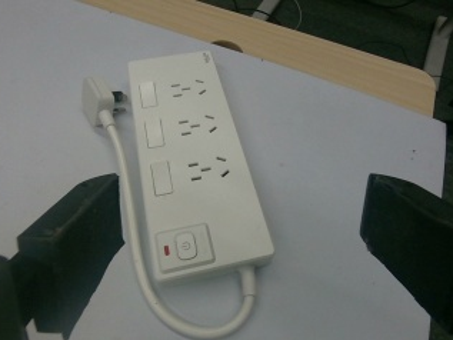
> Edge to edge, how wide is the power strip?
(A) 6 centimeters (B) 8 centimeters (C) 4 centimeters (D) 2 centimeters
B
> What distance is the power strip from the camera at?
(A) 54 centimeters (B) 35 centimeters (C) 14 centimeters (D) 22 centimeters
D
